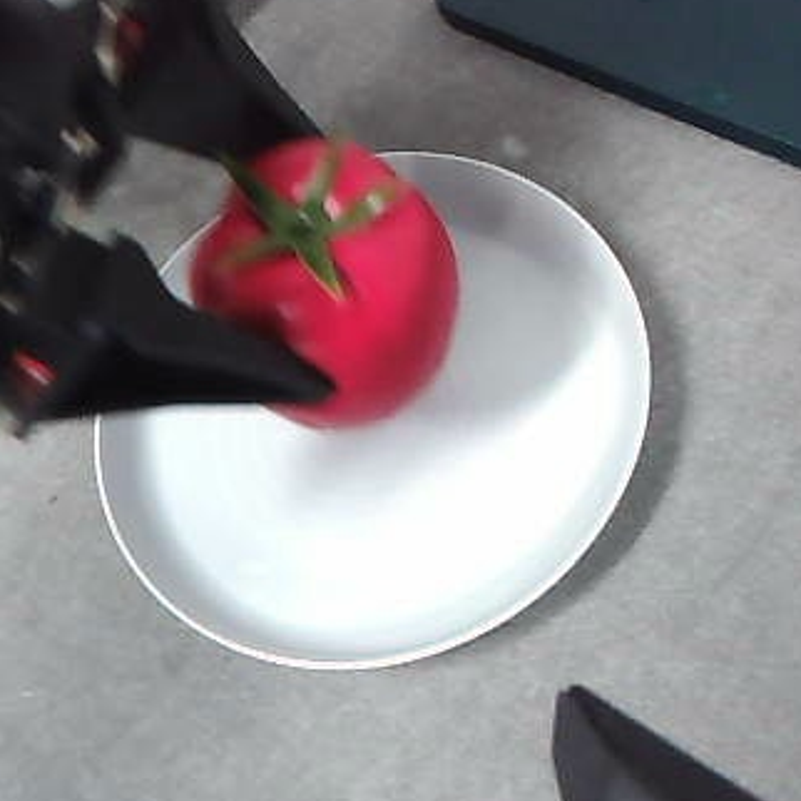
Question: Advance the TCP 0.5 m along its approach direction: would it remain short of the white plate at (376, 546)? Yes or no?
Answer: no

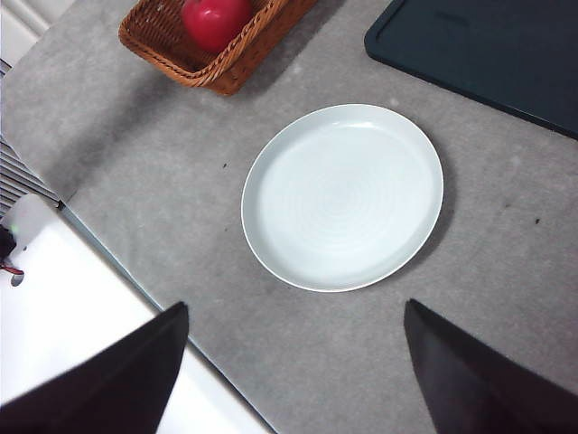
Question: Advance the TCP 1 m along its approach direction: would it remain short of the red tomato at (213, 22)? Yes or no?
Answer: no

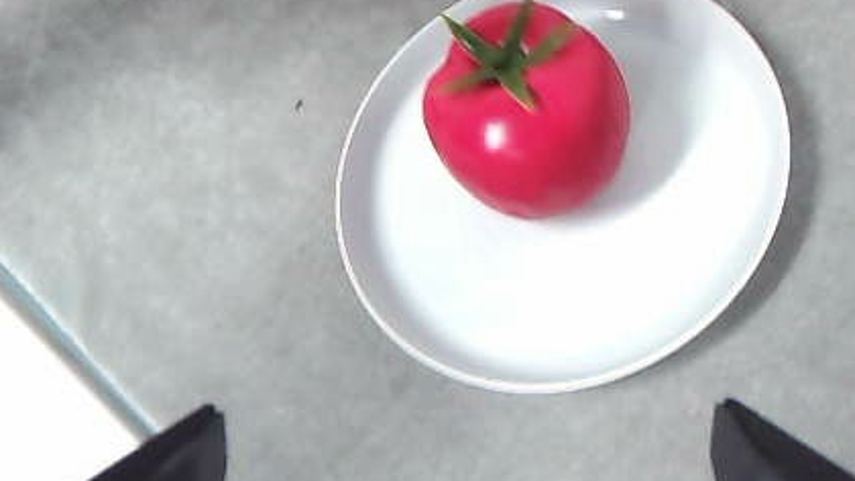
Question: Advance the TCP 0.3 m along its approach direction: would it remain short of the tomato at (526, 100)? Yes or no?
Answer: no

